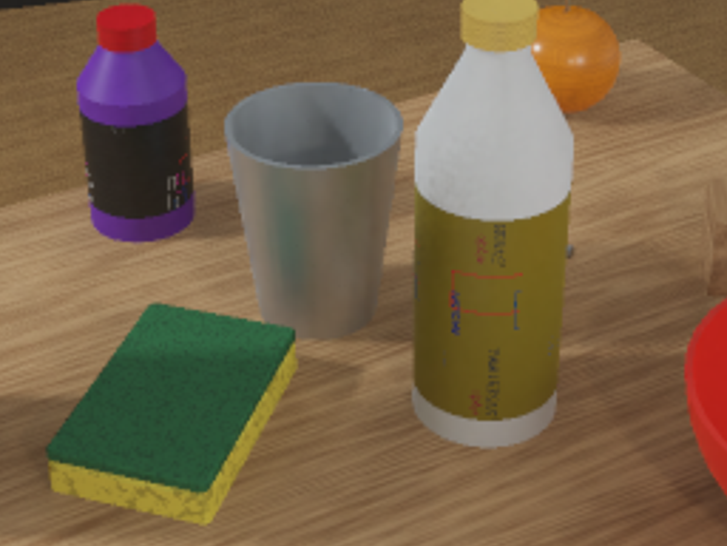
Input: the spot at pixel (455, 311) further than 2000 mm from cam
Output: no
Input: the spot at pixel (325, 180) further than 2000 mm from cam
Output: no
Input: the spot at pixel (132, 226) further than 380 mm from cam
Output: yes
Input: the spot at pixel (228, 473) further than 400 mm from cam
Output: yes
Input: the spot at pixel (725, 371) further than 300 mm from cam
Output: yes
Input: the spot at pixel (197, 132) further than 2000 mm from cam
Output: yes
